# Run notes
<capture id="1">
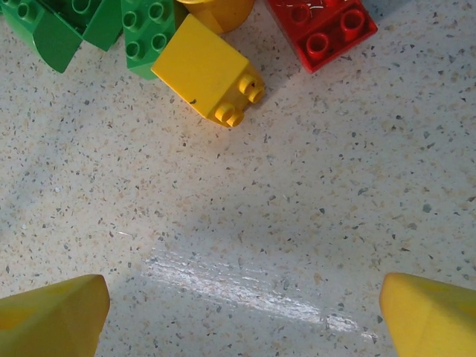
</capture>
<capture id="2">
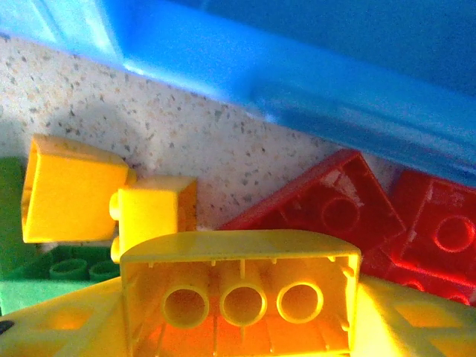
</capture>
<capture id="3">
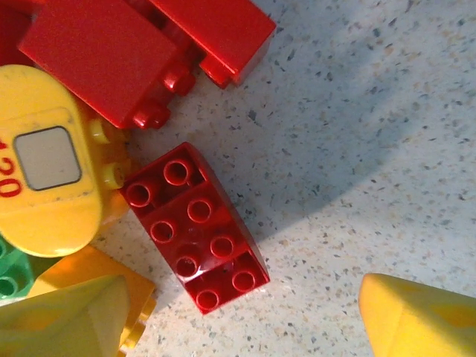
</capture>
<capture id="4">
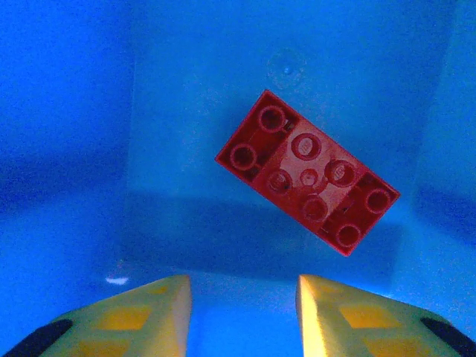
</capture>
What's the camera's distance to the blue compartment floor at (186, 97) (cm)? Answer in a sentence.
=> That's 12.0 centimetres.
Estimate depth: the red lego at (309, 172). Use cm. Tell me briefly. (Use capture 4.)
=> Roughly 10.3 centimetres from the viewpoint.
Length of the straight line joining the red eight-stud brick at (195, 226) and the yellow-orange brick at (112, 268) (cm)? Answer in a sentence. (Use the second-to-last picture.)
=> My estimate is 4.8 centimetres.
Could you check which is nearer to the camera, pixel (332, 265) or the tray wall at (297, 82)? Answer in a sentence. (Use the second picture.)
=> The tray wall at (297, 82) is closest.
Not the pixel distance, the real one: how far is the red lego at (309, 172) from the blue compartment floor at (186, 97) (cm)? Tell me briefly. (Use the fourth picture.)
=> roughly 5.9 centimetres
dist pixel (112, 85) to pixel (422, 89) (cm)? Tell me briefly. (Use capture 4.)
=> Roughly 12.3 centimetres.
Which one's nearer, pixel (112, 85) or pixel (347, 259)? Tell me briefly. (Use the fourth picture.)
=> Pixel (112, 85), it seems.
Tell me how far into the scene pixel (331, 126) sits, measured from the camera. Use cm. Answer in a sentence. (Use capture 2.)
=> It's about 6.6 centimetres away.
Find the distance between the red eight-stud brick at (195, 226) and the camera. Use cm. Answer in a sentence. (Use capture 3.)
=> That's 10.9 centimetres.
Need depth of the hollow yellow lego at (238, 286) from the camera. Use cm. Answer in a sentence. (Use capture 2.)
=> It's 7.8 centimetres away.
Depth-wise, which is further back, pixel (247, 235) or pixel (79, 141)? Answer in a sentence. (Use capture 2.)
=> The farther one is pixel (79, 141).
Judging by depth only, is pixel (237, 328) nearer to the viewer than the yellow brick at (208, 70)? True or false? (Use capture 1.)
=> False.
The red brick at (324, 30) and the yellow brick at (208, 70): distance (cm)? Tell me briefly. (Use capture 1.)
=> approx 5.4 centimetres
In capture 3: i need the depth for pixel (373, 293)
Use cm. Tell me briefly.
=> Approximately 8.5 centimetres.
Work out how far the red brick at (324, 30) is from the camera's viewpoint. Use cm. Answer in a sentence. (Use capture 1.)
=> I'd estimate 12.8 centimetres.
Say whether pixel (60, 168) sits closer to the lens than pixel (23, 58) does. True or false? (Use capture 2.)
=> True.
